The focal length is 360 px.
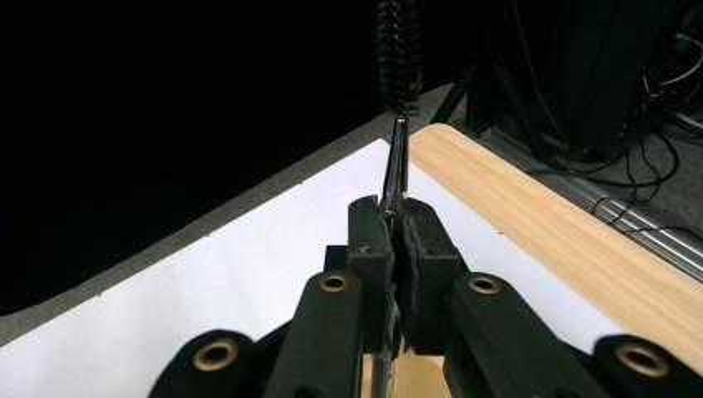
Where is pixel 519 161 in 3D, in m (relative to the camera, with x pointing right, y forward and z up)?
(0.637, 1.357, 0.140)

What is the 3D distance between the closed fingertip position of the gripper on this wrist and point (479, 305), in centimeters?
5.3

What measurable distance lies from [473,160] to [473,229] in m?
0.13

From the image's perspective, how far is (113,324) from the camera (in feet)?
1.18

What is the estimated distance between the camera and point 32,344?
1.175 ft

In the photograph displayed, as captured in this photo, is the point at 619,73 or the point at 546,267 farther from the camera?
the point at 619,73

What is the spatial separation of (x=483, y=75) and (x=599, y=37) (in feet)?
1.17

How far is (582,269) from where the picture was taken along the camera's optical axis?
1.113ft

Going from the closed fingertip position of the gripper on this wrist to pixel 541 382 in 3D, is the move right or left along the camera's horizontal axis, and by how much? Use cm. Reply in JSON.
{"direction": "right", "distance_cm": 1.6}

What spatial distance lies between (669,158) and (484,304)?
1615 millimetres

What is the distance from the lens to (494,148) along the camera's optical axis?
1429 millimetres

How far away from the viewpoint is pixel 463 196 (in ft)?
1.38

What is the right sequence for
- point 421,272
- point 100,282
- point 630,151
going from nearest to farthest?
point 421,272
point 100,282
point 630,151

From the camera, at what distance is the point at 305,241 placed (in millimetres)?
390

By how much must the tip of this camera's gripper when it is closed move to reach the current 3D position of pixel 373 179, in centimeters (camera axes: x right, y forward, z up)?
(1.8, 31.8, 2.9)

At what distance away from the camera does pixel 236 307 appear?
35.0 cm

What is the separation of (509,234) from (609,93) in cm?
99.7

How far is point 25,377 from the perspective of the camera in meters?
0.34

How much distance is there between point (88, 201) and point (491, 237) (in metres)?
0.87

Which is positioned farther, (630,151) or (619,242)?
(630,151)

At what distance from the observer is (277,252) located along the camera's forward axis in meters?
0.39

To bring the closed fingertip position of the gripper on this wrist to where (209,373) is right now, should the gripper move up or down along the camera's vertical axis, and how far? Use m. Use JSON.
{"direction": "down", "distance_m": 0.019}

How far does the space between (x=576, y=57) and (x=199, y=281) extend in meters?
1.22

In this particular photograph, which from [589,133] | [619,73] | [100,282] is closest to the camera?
[100,282]

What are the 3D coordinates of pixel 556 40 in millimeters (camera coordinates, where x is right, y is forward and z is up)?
(632, 1101, 487)

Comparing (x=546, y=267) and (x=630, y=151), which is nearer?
(x=546, y=267)

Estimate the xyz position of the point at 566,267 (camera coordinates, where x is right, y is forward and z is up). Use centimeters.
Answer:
(20.6, 34.3, -6.6)
